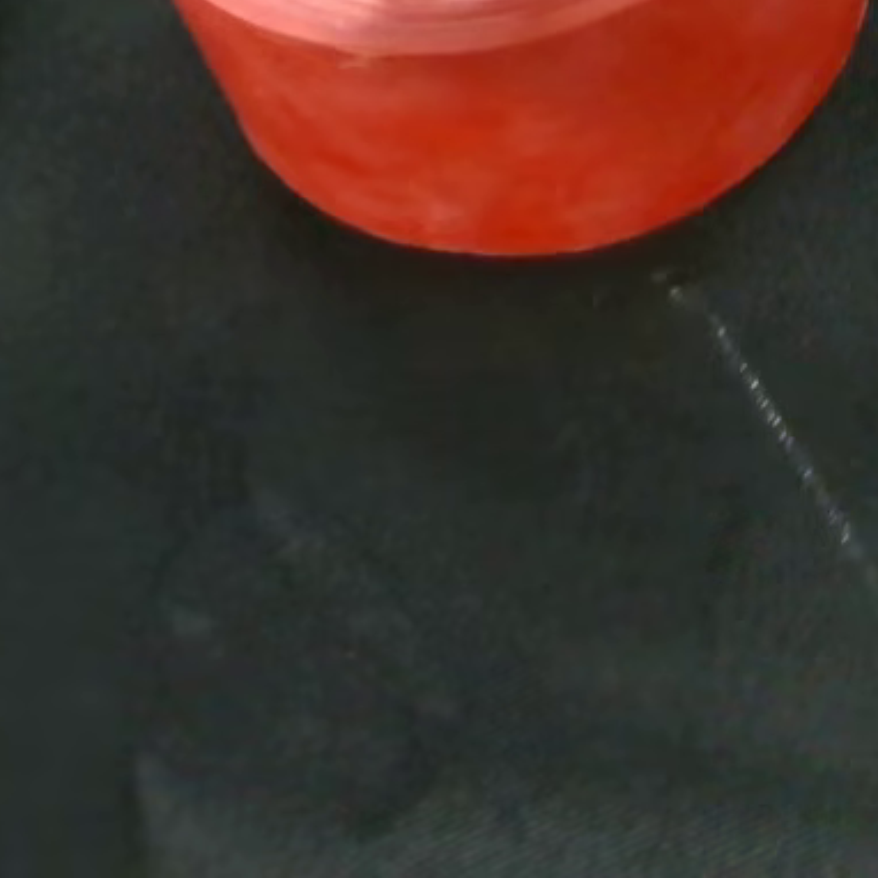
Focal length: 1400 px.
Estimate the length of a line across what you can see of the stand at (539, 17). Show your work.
Real size ≈ 8.8 cm
Opposite edges: (180, 17), (865, 17)
Apparent size = 865 - 180 = 685 px
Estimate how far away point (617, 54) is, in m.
0.150
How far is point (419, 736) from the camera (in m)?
0.166
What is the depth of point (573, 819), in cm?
15.7
